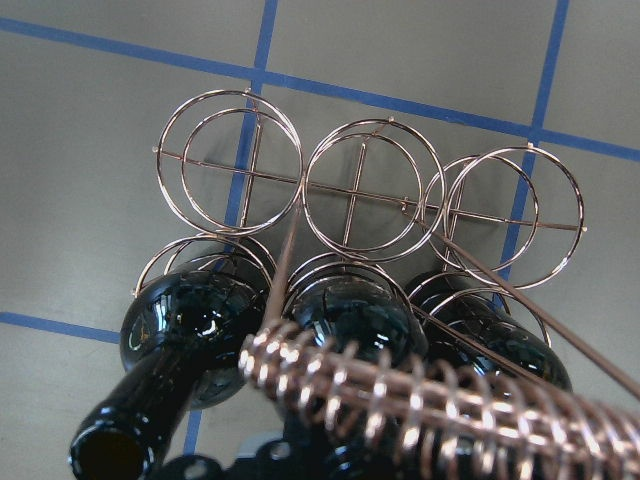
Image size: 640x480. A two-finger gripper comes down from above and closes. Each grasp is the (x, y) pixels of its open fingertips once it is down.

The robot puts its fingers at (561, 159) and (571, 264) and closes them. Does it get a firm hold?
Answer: No

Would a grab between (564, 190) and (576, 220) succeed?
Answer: No

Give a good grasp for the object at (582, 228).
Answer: [[553, 214], [588, 212]]

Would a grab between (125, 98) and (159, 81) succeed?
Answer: No

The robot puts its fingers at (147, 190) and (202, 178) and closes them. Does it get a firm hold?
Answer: No

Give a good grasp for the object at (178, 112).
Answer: [[184, 68], [209, 139]]

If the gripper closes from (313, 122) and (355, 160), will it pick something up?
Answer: Yes

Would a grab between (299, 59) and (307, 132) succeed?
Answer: No

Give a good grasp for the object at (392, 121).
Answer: [[360, 108], [367, 161]]

